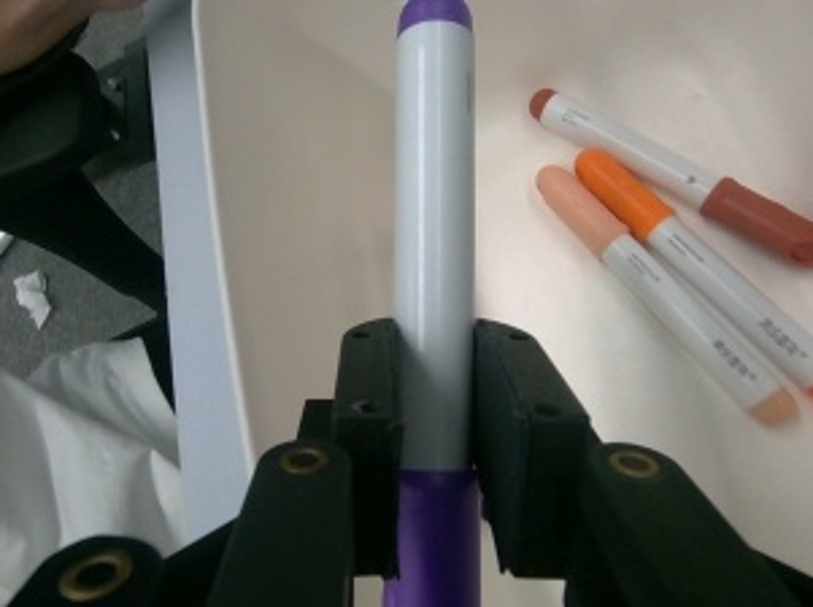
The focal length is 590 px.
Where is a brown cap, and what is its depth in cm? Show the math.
Location: (736, 206)
Opposite edges: (760, 244), (780, 206)
Apparent size = sqrt((780 - 760)^2 + (244 - 206)^2) = 43 px
Physical size ≈ 1.5 cm
Distance = focal length * physical size / apparent size = 590 * 1.5 / 43 = 20.6 cm
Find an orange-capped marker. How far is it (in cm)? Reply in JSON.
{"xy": [803, 357], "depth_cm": 20.6}
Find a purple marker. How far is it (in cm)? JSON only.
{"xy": [433, 594], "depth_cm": 9.3}
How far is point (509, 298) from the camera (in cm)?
25.8
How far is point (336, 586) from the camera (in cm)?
5.3
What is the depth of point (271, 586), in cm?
5.2
